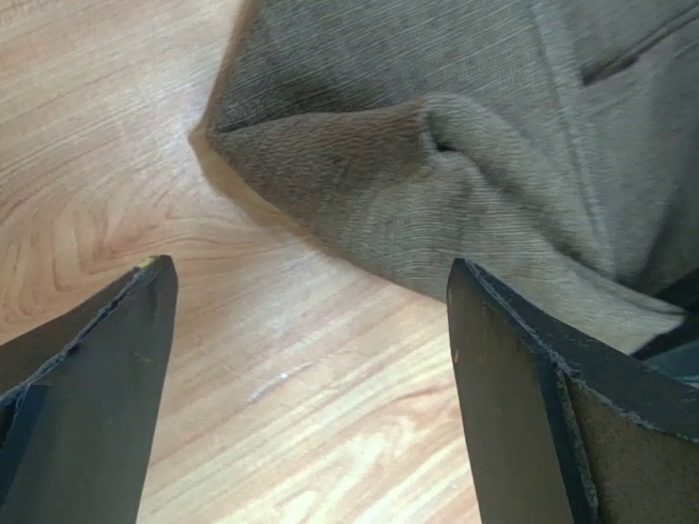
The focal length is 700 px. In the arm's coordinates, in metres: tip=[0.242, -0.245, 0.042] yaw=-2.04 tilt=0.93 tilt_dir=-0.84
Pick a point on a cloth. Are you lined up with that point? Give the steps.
Cloth: pixel (530, 76)
Going straight down, the gripper lands at: (251, 259)
Gap right in the picture ≈ 0.092 m
Gap up in the picture ≈ 0.053 m
Picture right, in the arm's axes = (cos(yaw), sin(yaw)) = (cos(-2.04), sin(-2.04)) = (-0.452, -0.892)
Picture up, in the arm's axes = (-sin(yaw), cos(yaw)) = (0.892, -0.452)
Move = gap right × picture right + gap up × picture up = 0.092 × (-0.452, -0.892) + 0.053 × (0.892, -0.452) = (0.006, -0.106) m
New position = tip + move = (0.242, -0.245) + (0.006, -0.106) = (0.248, -0.351) m
Distance to move = √(0.006² + (-0.106)²) = 0.106 m
Lined up (within 0.02 m)? 0.106 ≥ 0.02, so no
